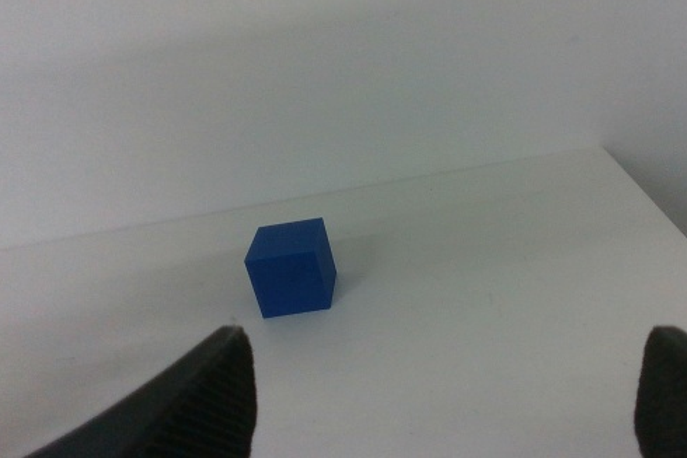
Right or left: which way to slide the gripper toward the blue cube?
left
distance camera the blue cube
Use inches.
17.6
